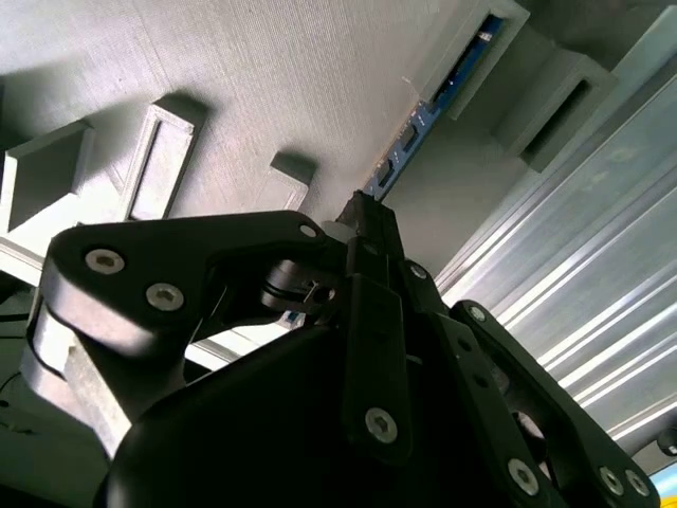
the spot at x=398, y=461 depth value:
6.3 cm
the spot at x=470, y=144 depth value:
16.2 cm
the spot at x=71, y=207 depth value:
19.2 cm
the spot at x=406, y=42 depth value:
14.4 cm
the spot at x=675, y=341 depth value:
21.5 cm
